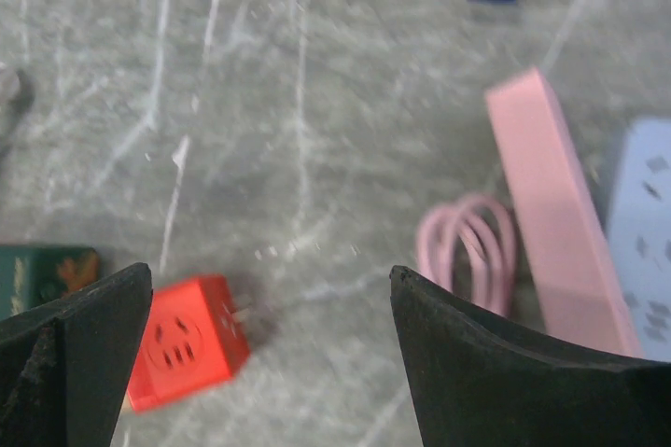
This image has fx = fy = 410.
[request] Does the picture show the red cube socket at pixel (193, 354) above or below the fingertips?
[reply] Below.
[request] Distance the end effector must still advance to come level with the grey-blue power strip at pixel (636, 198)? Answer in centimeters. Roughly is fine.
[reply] 6cm.
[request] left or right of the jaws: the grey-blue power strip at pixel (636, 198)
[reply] Right.
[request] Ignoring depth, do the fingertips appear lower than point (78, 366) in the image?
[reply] Nope.
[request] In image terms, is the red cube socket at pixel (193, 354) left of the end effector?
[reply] Yep.
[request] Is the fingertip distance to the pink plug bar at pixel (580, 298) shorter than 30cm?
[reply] Yep.
